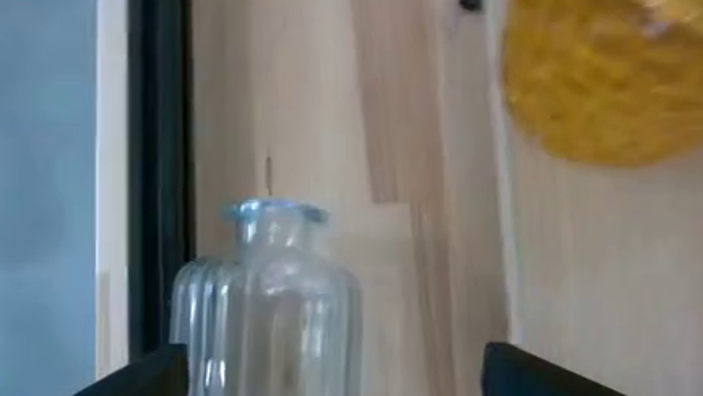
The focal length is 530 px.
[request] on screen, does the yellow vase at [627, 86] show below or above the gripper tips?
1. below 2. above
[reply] 2.
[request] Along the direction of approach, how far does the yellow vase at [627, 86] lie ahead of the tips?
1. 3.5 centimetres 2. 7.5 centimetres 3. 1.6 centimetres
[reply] 3.
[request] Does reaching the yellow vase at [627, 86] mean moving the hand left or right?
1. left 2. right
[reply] 2.
